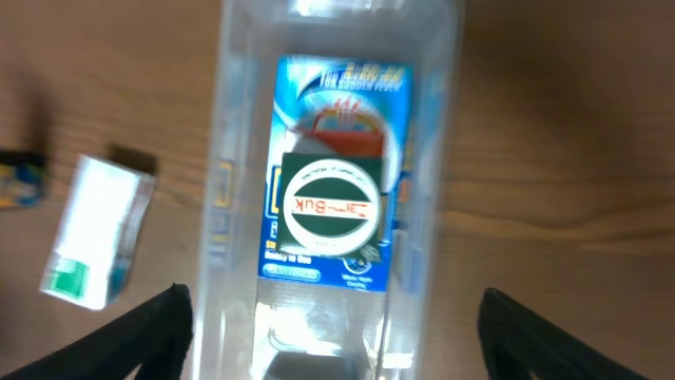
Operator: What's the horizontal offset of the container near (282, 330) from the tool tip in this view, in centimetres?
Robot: 4.8 cm to the left or so.
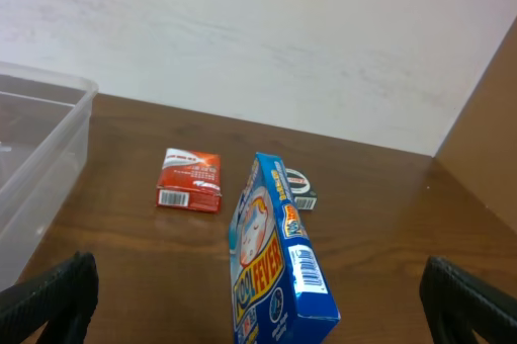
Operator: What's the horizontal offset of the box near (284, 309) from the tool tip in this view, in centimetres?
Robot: 1.5 cm to the right or so.
